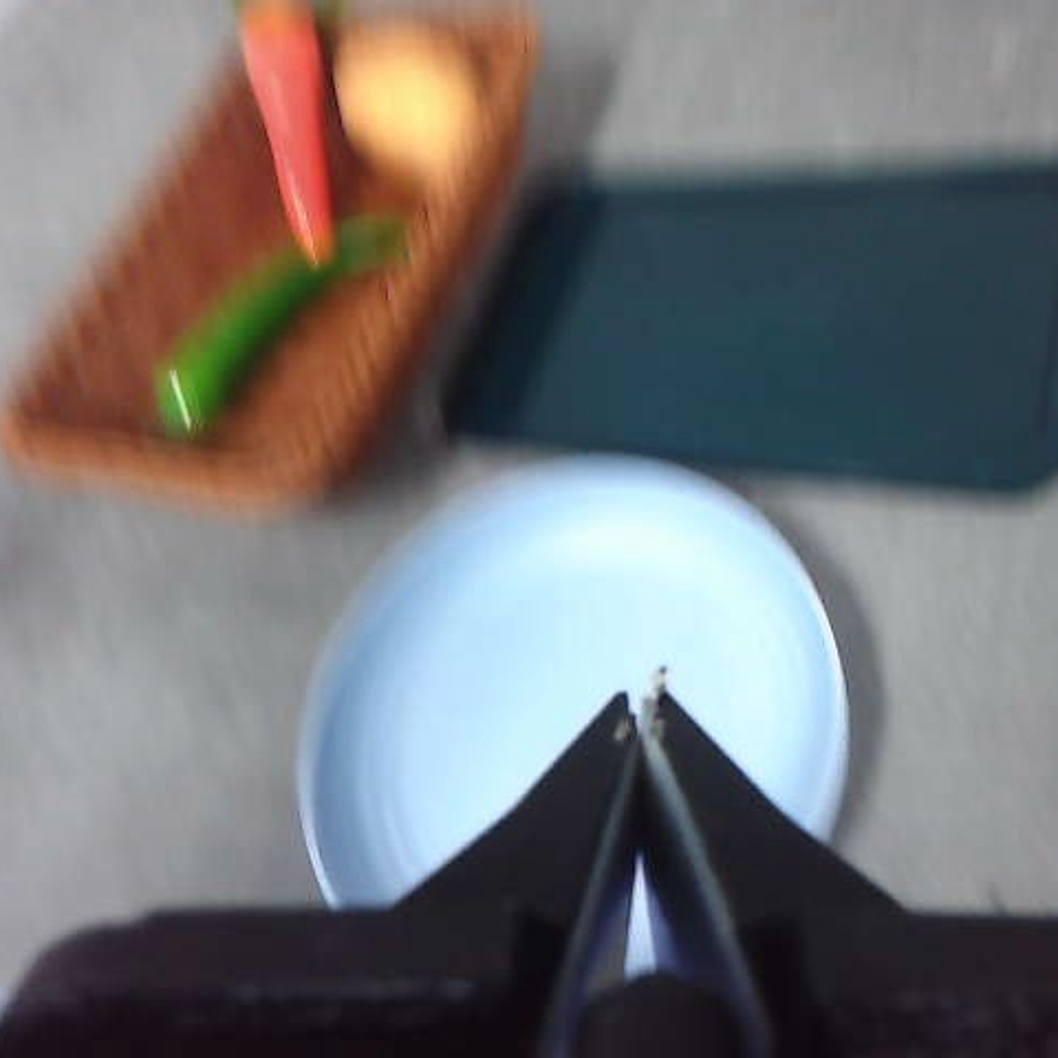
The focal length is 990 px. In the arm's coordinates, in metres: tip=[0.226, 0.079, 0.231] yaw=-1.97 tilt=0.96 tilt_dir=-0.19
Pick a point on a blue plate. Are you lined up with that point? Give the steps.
Blue plate: at (494, 640)
Going straight down, the gripper lands at: (838, 997)
Error right in the picture: about -0.123 m
Error up in the picture: about 0.132 m
Picture right, in the arm's axes = (cos(yaw), sin(yaw)) = (cos(-1.97), sin(-1.97)) = (-0.389, -0.921)
Picture up, in the arm's axes = (-sin(yaw), cos(yaw)) = (0.921, -0.389)
Move = error right * picture right + error up * picture up = -0.123 * (-0.389, -0.921) + 0.132 * (0.921, -0.389) = (0.169, 0.062) m
New position = tip + move = (0.226, 0.079) + (0.169, 0.062) = (0.395, 0.141) m
Length of the move = sqrt(0.169^2 + 0.062^2) = 0.180 m
Lined up (within 0.02 m)? 0.180 >= 0.02, so no
